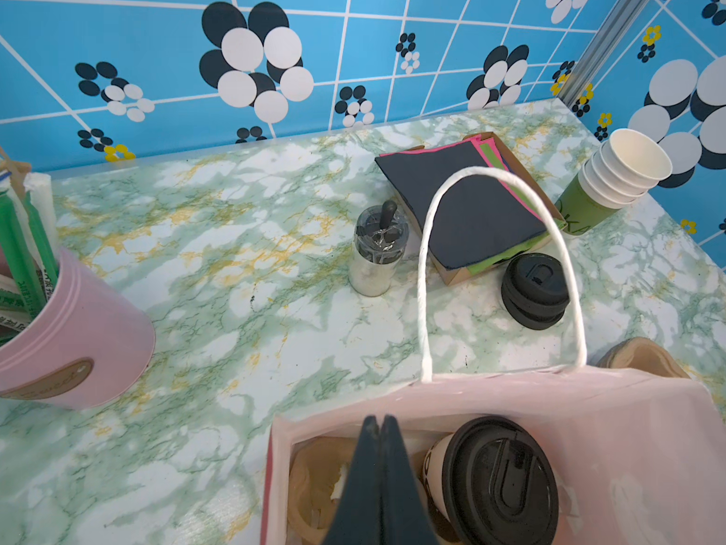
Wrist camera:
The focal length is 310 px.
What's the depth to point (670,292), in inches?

19.8in or so.

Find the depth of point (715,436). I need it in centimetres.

It's 14.5cm away.

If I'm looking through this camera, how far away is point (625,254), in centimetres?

Point (625,254) sits about 52.8cm away.

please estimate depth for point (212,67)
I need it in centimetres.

Roughly 44.3cm.

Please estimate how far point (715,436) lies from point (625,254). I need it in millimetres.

Somewhere around 493mm.

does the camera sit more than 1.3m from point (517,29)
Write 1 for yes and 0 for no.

0

